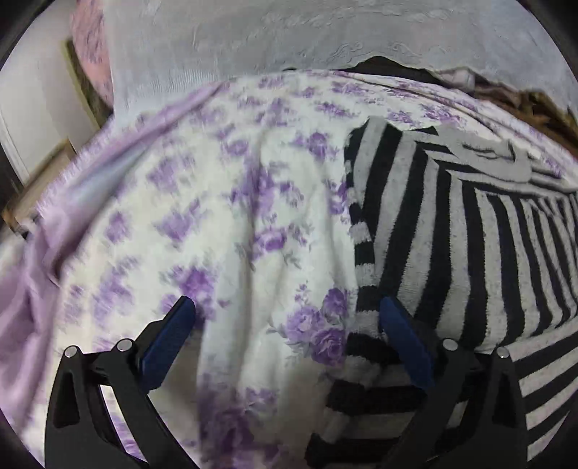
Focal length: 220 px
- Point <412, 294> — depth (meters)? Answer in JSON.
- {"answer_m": 0.104}
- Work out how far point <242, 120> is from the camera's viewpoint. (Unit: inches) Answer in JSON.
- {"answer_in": 11.2}
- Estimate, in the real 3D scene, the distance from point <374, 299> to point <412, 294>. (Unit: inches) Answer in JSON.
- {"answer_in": 0.9}
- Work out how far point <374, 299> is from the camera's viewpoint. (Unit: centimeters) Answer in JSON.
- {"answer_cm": 10.8}
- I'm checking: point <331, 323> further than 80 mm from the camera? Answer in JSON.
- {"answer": true}
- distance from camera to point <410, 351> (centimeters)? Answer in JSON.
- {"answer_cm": 6.9}
